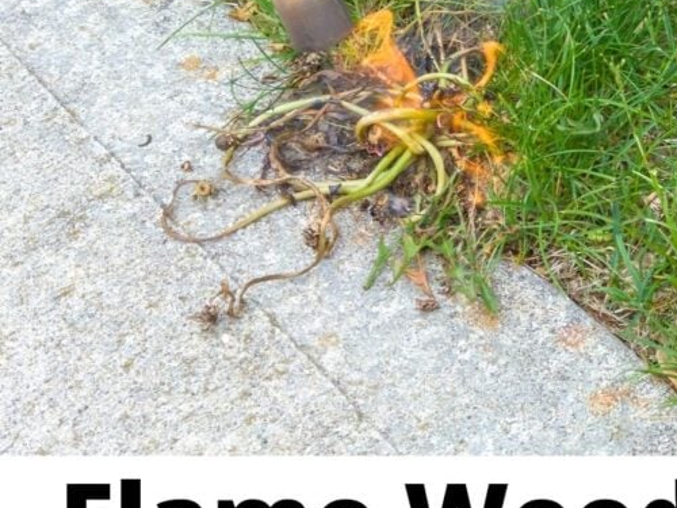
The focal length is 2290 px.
- the burning weed depth estimate: 1.214m
- the surface at (343, 421) depth estimate: 1.104m
- the surface at (335, 241) depth estimate: 1.181m
- the surface at (421, 195) depth estimate: 1.191m
- the surface at (452, 38) depth estimate: 1.263m
